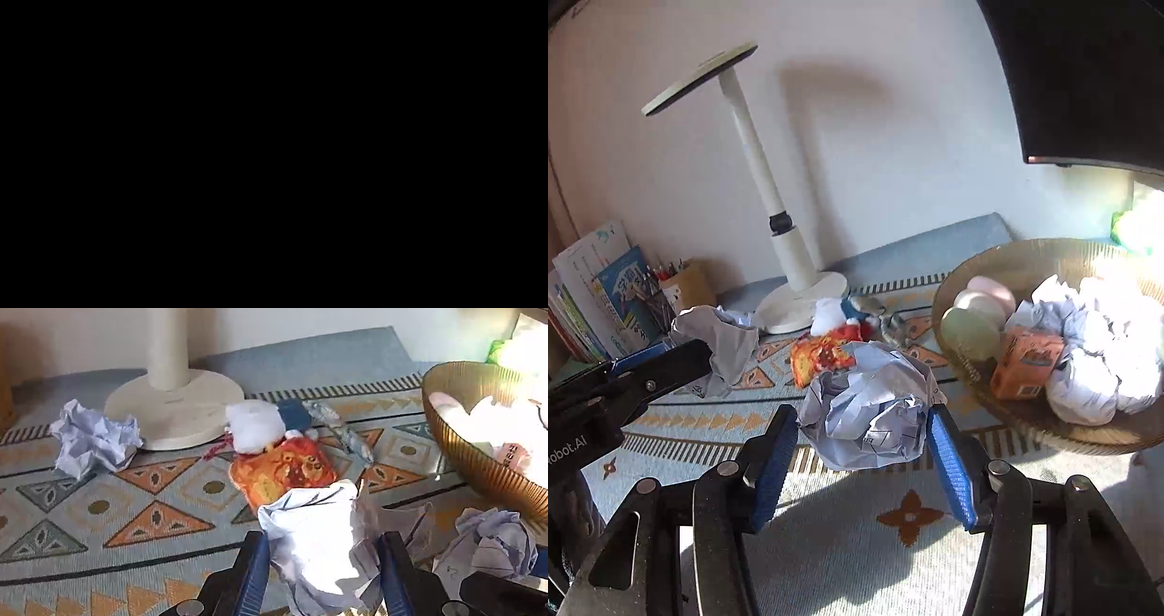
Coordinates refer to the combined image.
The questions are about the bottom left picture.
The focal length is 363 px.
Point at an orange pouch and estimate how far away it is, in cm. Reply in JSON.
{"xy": [283, 469], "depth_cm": 27.4}
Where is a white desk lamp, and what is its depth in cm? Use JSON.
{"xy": [175, 402], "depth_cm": 35.6}
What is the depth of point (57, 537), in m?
0.212
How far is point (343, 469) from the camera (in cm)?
32.9
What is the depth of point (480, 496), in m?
0.318
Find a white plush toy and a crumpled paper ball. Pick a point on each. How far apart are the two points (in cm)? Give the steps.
White plush toy: pixel (256, 420), depth: about 31.6 cm
Crumpled paper ball: pixel (321, 548), depth: about 11.5 cm
Offset across the image: about 8.0 cm
Depth offset = 31.6 - 11.5 = 20.1 cm
Distance = sqrt(offset across the image^2 + depth offset^2) = sqrt(8.0^2 + 20.1^2) = 21.6 cm
